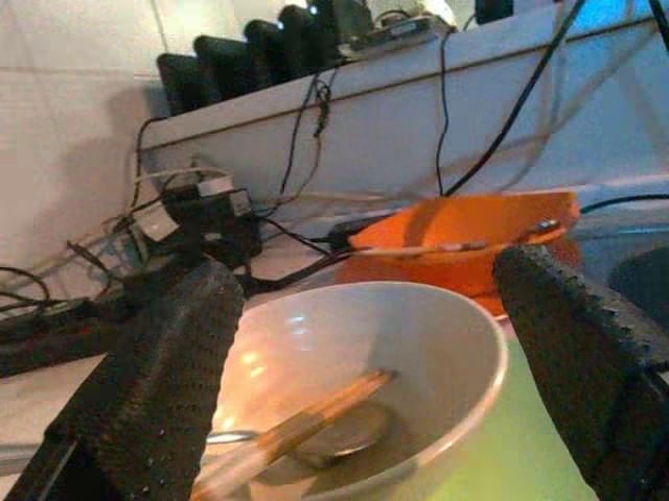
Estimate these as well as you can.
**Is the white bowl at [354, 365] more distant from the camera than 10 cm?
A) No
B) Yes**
B

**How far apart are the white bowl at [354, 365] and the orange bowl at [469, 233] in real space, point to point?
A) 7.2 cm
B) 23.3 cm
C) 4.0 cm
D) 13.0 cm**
B

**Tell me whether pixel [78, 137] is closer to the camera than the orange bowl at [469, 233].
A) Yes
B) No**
B

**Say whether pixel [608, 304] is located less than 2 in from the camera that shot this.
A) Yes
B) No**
B

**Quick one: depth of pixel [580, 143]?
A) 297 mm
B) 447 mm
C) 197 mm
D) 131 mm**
B

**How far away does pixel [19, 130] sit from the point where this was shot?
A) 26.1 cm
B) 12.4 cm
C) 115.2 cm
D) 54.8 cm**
D

